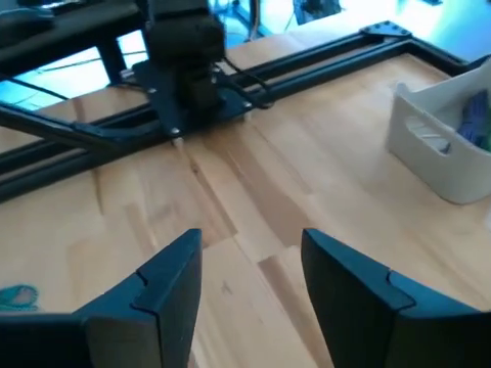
gap between jaw tips and the white bin at pixel <465, 174>? No need to be exact. Write numbers in words.
=> twelve inches
